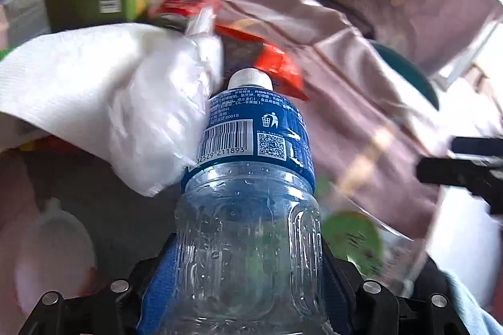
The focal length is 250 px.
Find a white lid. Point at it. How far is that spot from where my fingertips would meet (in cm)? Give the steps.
Where the fingertips would meet: pixel (243, 241), depth ≈ 13.1 cm
White lid: pixel (250, 76), depth ≈ 14.1 cm
Forward = object depth - fingertip depth = 14.1 - 13.1 = 1.0 cm
Right of the fingertips ≈ 0.4 cm
Down from the fingertips ≈ -9.5 cm
Distance = √(forward² + right² + down²) = √(1.0² + 0.4² + (-9.5)²) = 9.6 cm
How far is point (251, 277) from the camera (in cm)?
8.3
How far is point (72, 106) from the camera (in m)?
0.096
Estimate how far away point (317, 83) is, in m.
0.225
